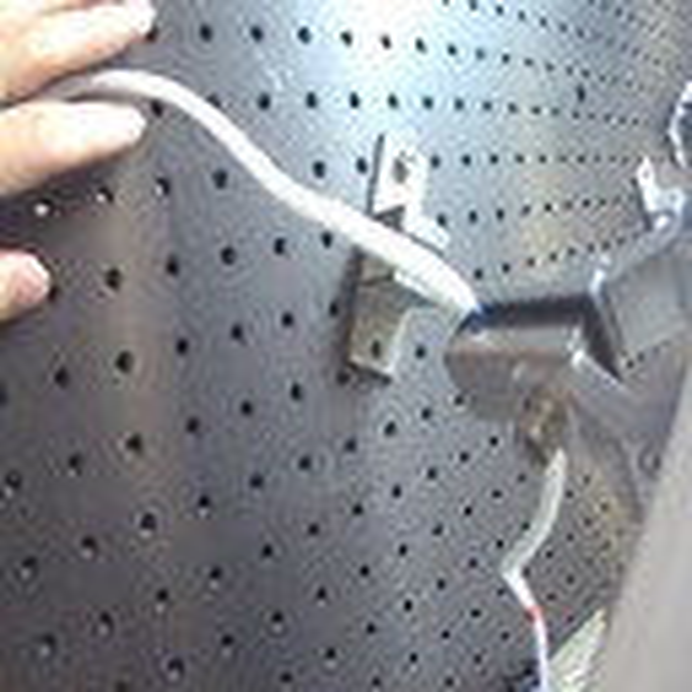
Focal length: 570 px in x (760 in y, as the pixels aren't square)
Length of the straight line joining the metal bracket at (375, 327) and the spot at (629, 51) (meters)? Return JSON. -> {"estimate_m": 0.340}
What distance separates the spot at (197, 78) from the camera (meters)? Return JSON. -> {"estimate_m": 0.222}
which is deeper the spot at (521, 635) or the spot at (381, 62)
Return JSON. -> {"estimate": "spot at (521, 635)"}
How much more remote from the camera is the spot at (505, 667) than the spot at (24, 364) (meters)? Return JSON. -> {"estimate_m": 0.151}
hey which is further back, the spot at (629, 51) or the spot at (332, 72)
Return JSON. -> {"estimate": "spot at (629, 51)"}
